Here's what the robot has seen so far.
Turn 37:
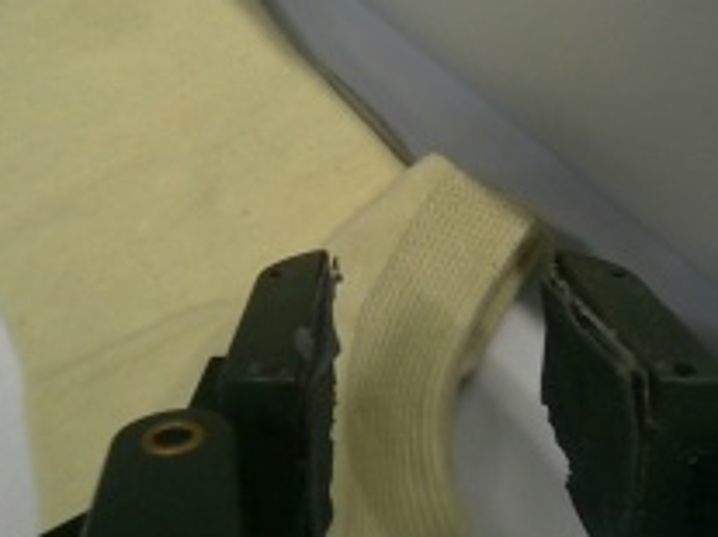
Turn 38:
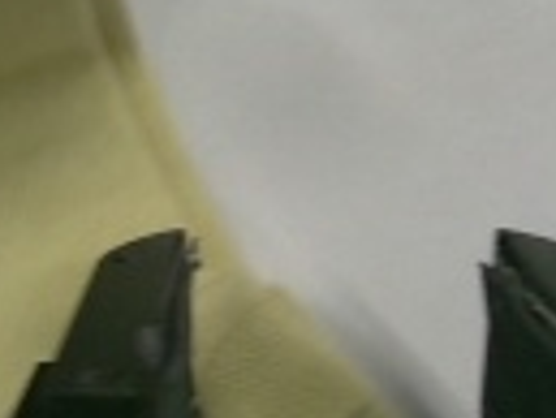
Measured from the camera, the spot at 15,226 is 119 millimetres away.
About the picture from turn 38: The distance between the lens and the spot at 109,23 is 151 millimetres.
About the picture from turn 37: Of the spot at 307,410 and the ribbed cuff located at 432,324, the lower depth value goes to the spot at 307,410.
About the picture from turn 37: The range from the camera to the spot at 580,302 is 88 millimetres.
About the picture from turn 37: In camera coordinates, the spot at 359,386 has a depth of 100 millimetres.
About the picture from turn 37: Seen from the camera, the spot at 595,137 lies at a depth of 125 millimetres.
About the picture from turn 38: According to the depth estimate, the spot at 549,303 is 88 millimetres from the camera.
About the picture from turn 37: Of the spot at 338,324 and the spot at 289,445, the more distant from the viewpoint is the spot at 338,324.
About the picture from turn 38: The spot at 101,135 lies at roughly 128 millimetres from the camera.
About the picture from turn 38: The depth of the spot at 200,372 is 102 millimetres.
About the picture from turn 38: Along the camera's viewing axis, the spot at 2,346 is 107 millimetres out.
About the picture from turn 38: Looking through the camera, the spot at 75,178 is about 123 millimetres away.
